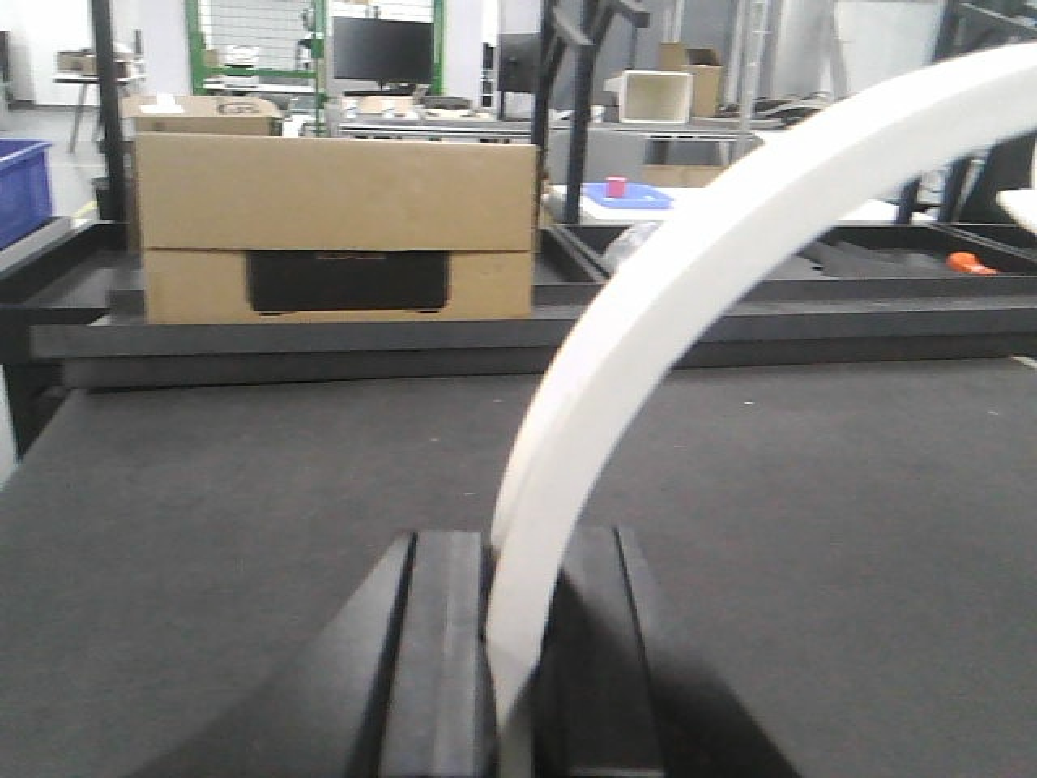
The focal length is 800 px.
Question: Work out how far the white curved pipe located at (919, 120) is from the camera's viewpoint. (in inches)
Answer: 3

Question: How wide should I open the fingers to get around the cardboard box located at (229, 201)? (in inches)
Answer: 9

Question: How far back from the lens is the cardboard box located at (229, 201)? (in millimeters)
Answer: 905

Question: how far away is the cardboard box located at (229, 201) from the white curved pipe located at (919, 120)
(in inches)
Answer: 36

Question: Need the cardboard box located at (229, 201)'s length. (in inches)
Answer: 18

